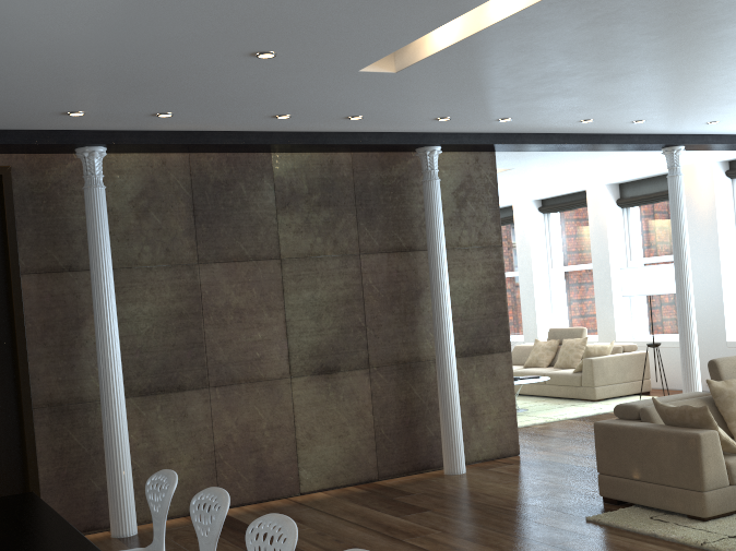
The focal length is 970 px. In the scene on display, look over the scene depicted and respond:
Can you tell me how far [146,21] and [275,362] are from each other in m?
3.99

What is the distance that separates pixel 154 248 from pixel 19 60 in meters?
2.74

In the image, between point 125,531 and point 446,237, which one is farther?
point 446,237

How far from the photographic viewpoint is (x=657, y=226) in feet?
45.7

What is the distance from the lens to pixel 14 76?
5381 mm

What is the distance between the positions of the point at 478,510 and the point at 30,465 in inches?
131

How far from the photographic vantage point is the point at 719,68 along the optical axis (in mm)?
6754

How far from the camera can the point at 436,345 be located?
28.1ft

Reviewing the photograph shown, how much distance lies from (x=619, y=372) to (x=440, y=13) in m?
8.82

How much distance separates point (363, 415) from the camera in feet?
27.6

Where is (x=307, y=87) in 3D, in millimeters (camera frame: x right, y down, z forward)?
(-390, -1206, 6275)

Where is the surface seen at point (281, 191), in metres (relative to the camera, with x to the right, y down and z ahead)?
(-0.73, -0.71, 8.19)

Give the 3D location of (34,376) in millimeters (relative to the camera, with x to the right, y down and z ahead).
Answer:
(-2480, 756, 7162)

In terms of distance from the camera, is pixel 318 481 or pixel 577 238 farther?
pixel 577 238

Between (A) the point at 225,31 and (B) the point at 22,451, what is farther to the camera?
(B) the point at 22,451

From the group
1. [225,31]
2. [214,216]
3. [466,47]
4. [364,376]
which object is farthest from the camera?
[364,376]

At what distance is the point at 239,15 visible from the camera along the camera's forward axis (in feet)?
15.2

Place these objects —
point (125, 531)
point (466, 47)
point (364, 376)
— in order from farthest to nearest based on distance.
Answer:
point (364, 376) → point (125, 531) → point (466, 47)

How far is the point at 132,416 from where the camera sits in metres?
7.48

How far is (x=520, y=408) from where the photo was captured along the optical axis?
40.9 ft

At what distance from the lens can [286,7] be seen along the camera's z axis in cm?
455

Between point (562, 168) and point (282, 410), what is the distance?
5.50m

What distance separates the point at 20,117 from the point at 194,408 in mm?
2642
